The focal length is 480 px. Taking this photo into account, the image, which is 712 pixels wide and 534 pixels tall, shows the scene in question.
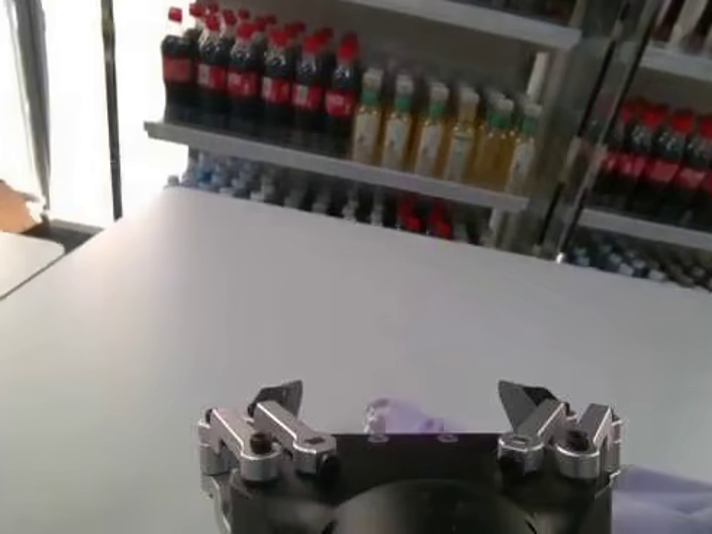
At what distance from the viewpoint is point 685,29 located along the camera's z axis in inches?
38.79

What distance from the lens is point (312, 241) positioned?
531 mm

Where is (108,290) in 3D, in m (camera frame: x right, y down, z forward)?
(-0.198, 0.019, 0.390)

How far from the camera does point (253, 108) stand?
3.533ft

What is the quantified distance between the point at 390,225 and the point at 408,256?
675mm

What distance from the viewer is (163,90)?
109.1cm

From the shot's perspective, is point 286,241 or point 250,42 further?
point 250,42

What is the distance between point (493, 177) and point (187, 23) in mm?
760

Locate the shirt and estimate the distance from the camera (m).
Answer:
[403, 422], 0.314 m

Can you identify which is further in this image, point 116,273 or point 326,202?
point 326,202

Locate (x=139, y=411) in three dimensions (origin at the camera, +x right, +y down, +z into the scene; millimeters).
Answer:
(-130, 87, 290)

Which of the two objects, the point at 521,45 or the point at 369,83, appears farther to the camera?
the point at 521,45

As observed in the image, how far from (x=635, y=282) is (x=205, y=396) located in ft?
1.764

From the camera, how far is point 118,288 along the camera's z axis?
0.396 metres

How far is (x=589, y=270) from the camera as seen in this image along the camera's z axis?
1.963ft

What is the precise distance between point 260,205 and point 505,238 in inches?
36.52

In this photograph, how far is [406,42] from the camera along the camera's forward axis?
1.275 m

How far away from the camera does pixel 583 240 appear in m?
1.338
